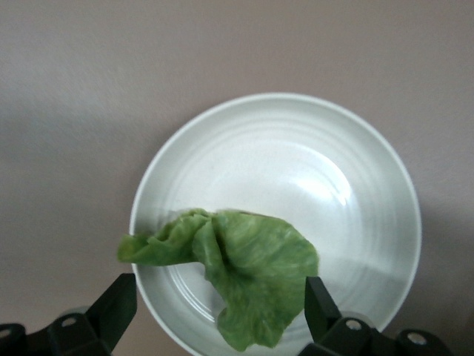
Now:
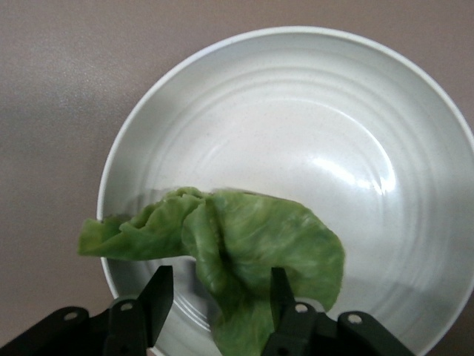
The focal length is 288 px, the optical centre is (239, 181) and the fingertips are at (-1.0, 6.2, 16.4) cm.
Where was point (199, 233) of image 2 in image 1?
[207, 244]
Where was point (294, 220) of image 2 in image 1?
[279, 233]
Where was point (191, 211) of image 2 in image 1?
[200, 227]
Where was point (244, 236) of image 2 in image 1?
[241, 245]
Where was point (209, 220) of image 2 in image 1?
[214, 234]
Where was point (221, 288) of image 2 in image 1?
[224, 286]
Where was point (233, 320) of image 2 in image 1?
[233, 311]
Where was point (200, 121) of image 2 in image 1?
[206, 158]
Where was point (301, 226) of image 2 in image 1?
[285, 237]
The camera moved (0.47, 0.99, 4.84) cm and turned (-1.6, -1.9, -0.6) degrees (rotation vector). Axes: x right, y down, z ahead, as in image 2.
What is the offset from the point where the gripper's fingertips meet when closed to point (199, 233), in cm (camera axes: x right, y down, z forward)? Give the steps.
Same point in image 1: (207, 244)
Lens distortion: small
Corrected for the turn = (207, 244) rotated by (1.6, 1.9, 0.6) degrees = (216, 235)
Disparity in x = 216 - 199 = 17 px
Pixels from centre = 216 - 239 = -23 px
Depth = (focal length * move right - pixels from centre * move ahead) / disparity = (288 * 0.47 - (-23) * 4.84) / 17 = (135.36 - (-111.32)) / 17 = 246.68 / 17 = 14.5 cm
Right of the camera = (x - centre x) * depth / focal length = (199 - 239) * 14.5 / 288 = -2.0 cm
Down from the camera = (y - centre y) * depth / focal length = (233 - 181) * 14.5 / 288 = 2.6 cm
From the fingertips = (right, down, depth) - fingertips = (-2.0, 2.6, 14.5) - (-1.0, 6.2, 16.4) = (-1.0, -3.6, -1.9) cm
Between the fingers? no
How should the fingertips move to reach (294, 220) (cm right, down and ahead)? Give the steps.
Same point in image 1: (279, 233)
Lens distortion: small
Corrected for the turn = (279, 233) rotated by (1.6, 1.9, 0.6) degrees = (288, 225)
Disparity in x = 288 - 294 = -6 px, too small to triangulate
Estimated depth ≈ 15.2 cm
Right of the camera = (x - centre x) * depth / focal length = (294 - 239) * 15.2 / 288 = 2.9 cm
Down from the camera = (y - centre y) * depth / focal length = (220 - 181) * 15.2 / 288 = 2.1 cm
From the fingertips = (right, down, depth) - fingertips = (2.9, 2.1, 15.2) - (-1.0, 6.2, 16.4) = (3.9, -4.1, -1.2) cm
Between the fingers? no
